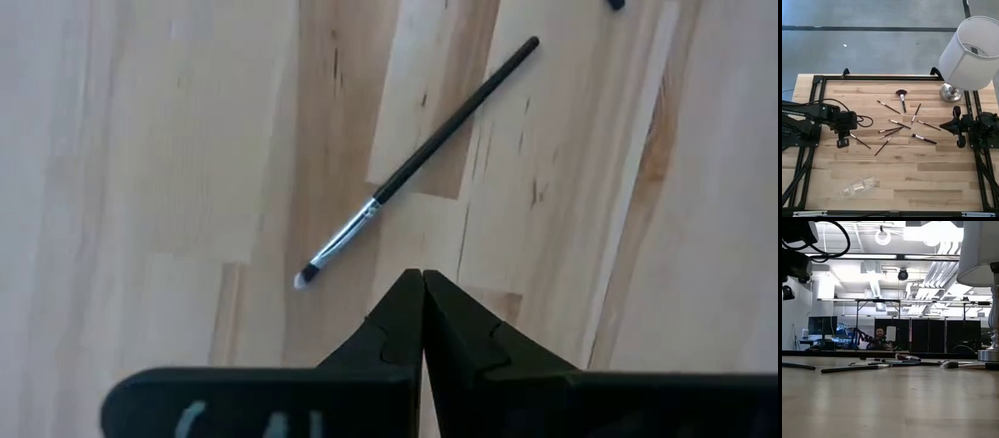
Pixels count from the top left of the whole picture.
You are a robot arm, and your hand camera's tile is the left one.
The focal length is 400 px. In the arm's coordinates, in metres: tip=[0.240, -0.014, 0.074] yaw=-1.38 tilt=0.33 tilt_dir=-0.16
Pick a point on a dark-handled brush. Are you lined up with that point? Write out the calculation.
Dark-handled brush: pixel (419, 152)
Going straight down, the gripper lands at: (395, 256)
Gap right in the image ≈ 0.011 m
Gap up in the image ≈ 0.048 m
Image right, in the arm's axes = (cos(yaw), sin(yaw)) = (cos(-1.38), sin(-1.38)) = (0.190, -0.982)
Image up, in the arm's axes = (-sin(yaw), cos(yaw)) = (0.982, 0.190)
Move = gap right × image right + gap up × image up = 0.011 × (0.190, -0.982) + 0.048 × (0.982, 0.190) = (0.049, -0.002) m
Goal = tip + move = (0.240, -0.014) + (0.049, -0.002) = (0.289, -0.016) m
Distance to move = √(0.049² + (-0.002)²) = 0.049 m
Lined up (within 0.02 m)? 0.049 ≥ 0.02, so no
